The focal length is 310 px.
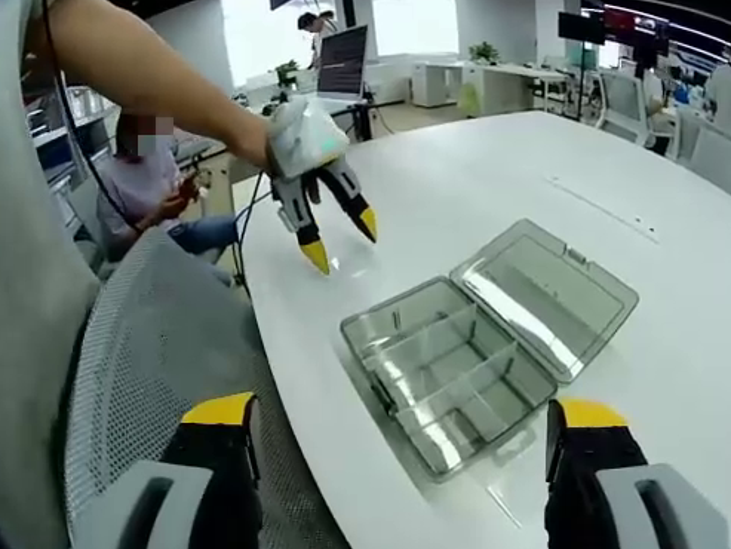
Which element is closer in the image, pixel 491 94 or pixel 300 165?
pixel 300 165

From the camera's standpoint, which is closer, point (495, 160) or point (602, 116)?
point (495, 160)

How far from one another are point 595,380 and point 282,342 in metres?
0.332

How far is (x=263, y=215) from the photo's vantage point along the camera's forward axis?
57.9cm

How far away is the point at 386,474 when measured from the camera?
21.4cm

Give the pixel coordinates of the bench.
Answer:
(694, 331)

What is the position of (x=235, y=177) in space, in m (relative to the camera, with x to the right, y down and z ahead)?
(-1.423, -1.023, 3.048)

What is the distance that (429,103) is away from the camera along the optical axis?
13.485 feet

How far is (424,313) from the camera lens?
12.67 inches

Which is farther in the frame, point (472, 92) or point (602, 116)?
point (472, 92)

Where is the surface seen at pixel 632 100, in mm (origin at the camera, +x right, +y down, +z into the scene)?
(1705, -1128, 1221)

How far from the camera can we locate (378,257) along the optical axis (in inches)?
16.76

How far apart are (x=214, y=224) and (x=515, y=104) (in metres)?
3.980

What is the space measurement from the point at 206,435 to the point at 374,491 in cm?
18.1

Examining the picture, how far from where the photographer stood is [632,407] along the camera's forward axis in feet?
0.634

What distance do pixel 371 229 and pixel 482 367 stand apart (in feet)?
0.780

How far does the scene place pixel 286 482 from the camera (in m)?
0.218

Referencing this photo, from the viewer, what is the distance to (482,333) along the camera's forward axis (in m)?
0.274
